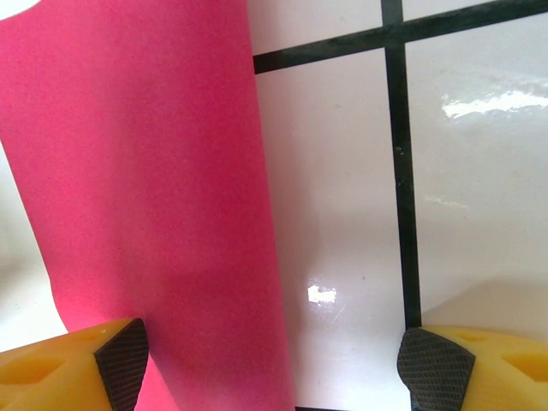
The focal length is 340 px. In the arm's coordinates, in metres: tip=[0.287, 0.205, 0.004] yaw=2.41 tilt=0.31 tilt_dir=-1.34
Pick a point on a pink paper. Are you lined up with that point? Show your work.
Pink paper: at (130, 128)
Going straight down, the gripper lands at: (281, 333)
Gap right in the picture ~ -0.032 m
Gap up in the picture ~ 0.056 m
Picture right, in the arm's axes = (cos(yaw), sin(yaw)) = (cos(2.41), sin(2.41)) = (-0.744, 0.668)
Picture up, in the arm's axes = (-sin(yaw), cos(yaw)) = (-0.668, -0.744)
Move = gap right * picture right + gap up * picture up = -0.032 * (-0.744, 0.668) + 0.056 * (-0.668, -0.744) = (-0.014, -0.063) m
New position = tip + move = (0.287, 0.205) + (-0.014, -0.063) = (0.273, 0.142) m
Length of the move = sqrt((-0.014)**2 + (-0.063)**2) = 0.065 m
Lined up (within 0.02 m)? 0.065 >= 0.02, so no
